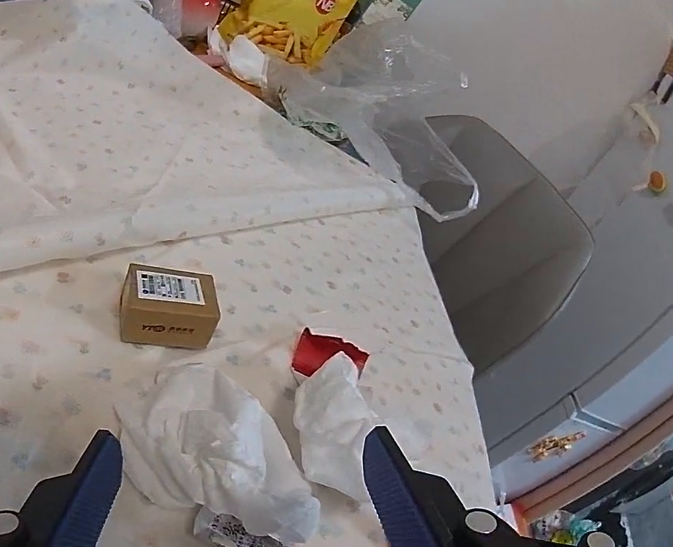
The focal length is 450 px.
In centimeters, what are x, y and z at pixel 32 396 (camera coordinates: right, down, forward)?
(-12.7, 5.1, 15.1)

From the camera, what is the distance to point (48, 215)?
0.196 m

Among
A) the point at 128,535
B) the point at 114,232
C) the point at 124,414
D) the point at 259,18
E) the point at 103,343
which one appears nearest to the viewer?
the point at 128,535

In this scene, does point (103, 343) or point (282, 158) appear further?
point (282, 158)

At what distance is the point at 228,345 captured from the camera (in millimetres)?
241

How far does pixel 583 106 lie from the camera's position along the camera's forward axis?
41.23 inches

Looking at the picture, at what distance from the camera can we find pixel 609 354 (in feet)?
3.120

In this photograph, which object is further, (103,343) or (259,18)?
(259,18)

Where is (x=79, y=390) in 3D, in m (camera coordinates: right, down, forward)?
(-0.113, 0.051, 0.168)

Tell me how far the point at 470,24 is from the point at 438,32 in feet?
0.283

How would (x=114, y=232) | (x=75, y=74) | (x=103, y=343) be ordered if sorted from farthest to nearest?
(x=75, y=74) > (x=114, y=232) > (x=103, y=343)

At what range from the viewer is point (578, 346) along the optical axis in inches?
40.75

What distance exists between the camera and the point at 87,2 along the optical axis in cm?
33.9

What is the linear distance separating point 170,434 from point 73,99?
325 millimetres

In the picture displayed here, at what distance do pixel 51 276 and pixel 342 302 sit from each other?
0.209m

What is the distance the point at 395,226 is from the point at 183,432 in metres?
0.405

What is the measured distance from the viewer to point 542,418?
1049 millimetres

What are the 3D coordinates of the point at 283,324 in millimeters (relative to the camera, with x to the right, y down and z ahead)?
(-34, 32, 281)

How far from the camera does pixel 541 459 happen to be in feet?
3.674

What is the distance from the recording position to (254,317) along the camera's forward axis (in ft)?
0.889

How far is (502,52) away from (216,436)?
3.643 ft

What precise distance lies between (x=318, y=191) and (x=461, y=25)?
782 millimetres

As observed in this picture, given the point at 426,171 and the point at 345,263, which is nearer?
the point at 345,263
